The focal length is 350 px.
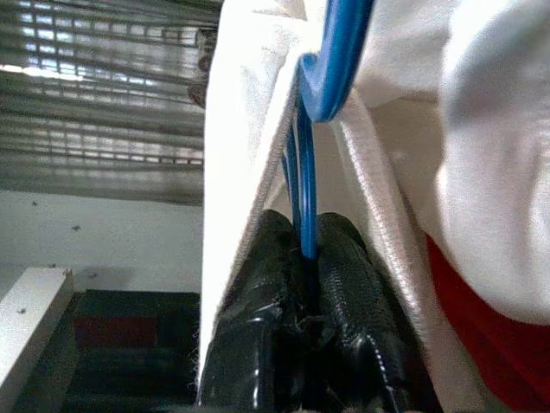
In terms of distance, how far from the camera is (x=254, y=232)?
0.078 meters

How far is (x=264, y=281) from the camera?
65 mm

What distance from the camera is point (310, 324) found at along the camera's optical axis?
2.38 inches

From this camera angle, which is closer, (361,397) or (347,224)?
(361,397)

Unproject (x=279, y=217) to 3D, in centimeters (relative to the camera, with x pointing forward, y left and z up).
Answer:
(8.6, -0.1, -0.3)

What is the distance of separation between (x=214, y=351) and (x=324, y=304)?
0.070 feet

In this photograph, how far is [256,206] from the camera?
0.078m

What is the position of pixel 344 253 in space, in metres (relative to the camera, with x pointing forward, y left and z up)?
(0.071, -0.014, -0.010)

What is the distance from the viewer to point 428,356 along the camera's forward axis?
0.222 feet

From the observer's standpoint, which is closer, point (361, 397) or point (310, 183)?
point (361, 397)

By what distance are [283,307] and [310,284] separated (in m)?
0.011

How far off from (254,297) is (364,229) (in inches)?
1.18

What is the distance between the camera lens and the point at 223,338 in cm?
6.1

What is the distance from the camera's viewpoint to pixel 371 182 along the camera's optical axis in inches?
2.84

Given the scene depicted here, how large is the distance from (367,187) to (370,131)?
0.012 meters

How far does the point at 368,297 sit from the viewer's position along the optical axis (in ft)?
0.204

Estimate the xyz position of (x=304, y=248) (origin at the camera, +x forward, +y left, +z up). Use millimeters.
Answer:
(74, -6, -9)

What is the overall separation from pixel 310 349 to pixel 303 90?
0.048m

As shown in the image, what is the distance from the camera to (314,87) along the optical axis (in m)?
0.063
